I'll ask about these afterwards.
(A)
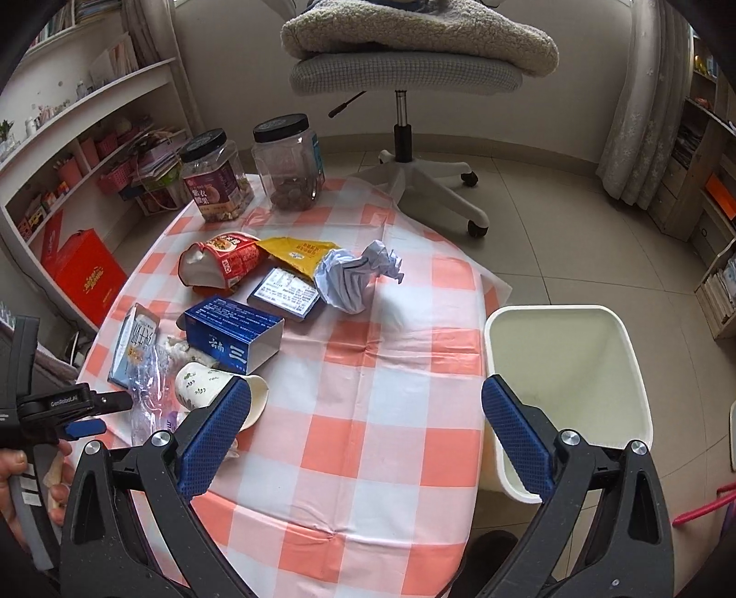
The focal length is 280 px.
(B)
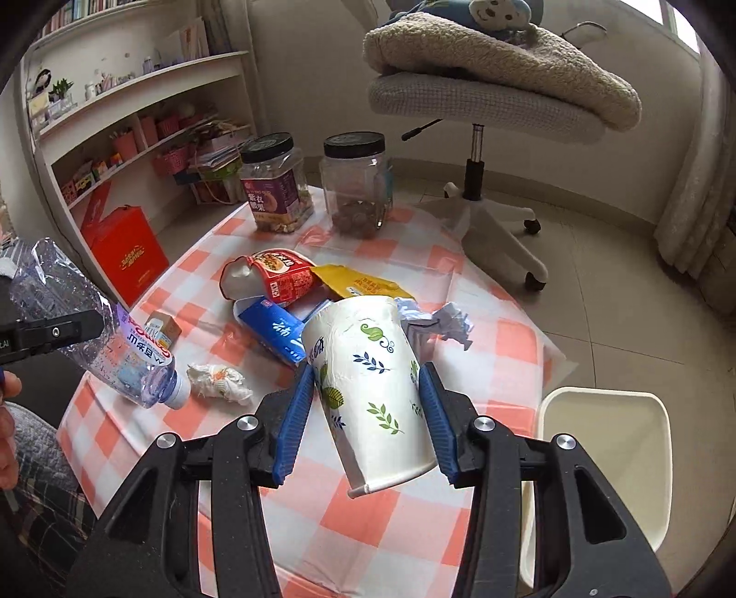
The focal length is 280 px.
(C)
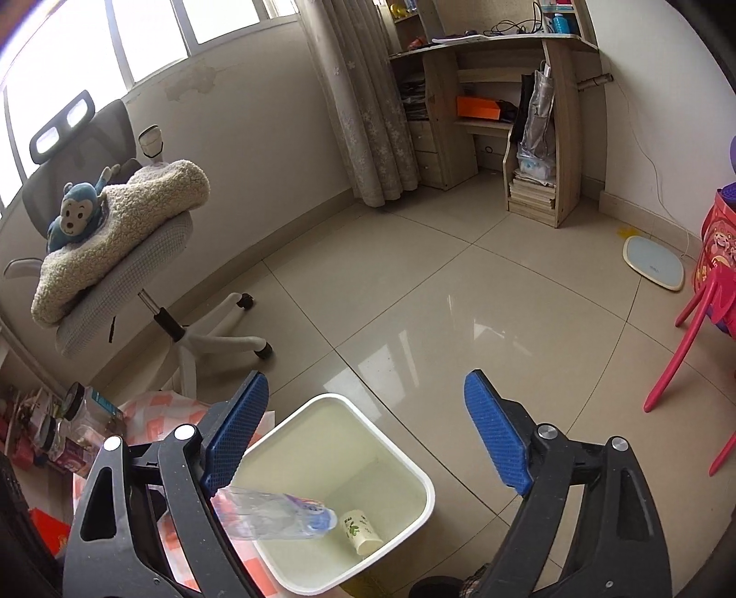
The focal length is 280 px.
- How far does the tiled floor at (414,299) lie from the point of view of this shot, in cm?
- 84.3 cm.
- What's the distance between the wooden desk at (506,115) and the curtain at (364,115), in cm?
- 62.9 cm.
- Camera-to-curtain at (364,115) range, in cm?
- 99.4 cm.
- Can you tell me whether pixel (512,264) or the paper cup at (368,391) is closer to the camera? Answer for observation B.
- The paper cup at (368,391).
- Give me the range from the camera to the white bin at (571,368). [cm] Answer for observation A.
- 37.0 cm.
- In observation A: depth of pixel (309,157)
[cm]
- 42.1 cm.
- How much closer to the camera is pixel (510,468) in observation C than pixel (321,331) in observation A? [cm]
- 25.5 cm.
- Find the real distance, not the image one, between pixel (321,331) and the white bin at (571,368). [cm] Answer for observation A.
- 39.7 cm.
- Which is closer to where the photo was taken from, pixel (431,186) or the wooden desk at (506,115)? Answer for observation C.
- The wooden desk at (506,115).
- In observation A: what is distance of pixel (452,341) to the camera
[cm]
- 29.8 cm.
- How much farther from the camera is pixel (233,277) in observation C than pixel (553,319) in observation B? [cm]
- 65.1 cm.
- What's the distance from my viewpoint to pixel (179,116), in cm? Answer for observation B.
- 92.2 cm.
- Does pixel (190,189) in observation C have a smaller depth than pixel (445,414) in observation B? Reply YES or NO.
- NO.
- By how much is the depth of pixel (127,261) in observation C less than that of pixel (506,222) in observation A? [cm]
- 39.7 cm.
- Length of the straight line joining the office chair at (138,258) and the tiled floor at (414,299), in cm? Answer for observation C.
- 73.5 cm.
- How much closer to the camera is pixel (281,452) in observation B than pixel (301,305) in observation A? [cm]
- 25.3 cm.
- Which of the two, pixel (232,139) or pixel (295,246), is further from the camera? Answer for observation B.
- Pixel (232,139).
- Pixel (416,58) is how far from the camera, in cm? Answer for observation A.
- 35.0 cm.
